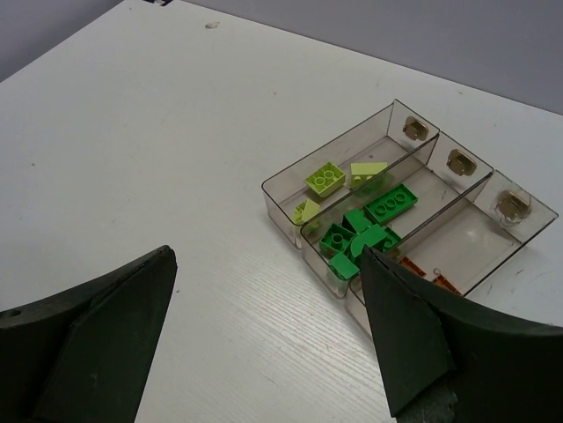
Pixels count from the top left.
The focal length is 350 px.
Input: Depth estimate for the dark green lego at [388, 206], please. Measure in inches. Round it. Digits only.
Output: 17
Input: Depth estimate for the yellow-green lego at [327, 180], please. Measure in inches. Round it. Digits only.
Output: 18
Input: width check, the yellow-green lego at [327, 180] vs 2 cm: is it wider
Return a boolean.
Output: True
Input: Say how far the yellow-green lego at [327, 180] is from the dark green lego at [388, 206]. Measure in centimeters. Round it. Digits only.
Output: 9
